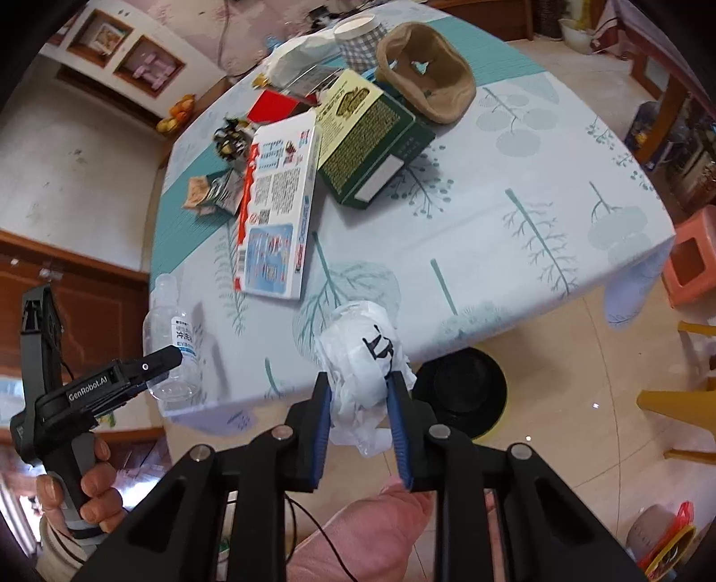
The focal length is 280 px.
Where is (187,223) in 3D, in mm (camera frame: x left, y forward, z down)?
(269, 353, -133)

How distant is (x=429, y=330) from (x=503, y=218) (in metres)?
0.101

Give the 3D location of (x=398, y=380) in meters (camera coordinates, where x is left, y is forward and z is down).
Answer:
(-0.017, 0.112, 0.031)

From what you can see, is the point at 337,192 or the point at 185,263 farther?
the point at 185,263

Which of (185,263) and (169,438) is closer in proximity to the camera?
(185,263)

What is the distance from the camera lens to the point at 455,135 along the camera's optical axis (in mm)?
199

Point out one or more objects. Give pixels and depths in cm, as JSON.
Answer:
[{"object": "green box", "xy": [371, 148], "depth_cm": 17.7}]

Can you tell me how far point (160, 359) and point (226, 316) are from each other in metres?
0.100

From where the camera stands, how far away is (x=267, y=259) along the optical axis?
229 millimetres

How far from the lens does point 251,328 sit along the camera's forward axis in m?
0.255

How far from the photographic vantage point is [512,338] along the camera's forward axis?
720 millimetres

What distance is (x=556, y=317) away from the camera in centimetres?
67.1

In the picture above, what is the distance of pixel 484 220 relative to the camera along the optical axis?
18.1cm

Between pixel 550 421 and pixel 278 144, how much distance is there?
91.8 centimetres

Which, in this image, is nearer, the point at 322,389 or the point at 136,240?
the point at 322,389

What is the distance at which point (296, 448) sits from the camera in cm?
7.8

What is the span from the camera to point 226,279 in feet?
0.931

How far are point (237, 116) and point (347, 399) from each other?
0.505 m
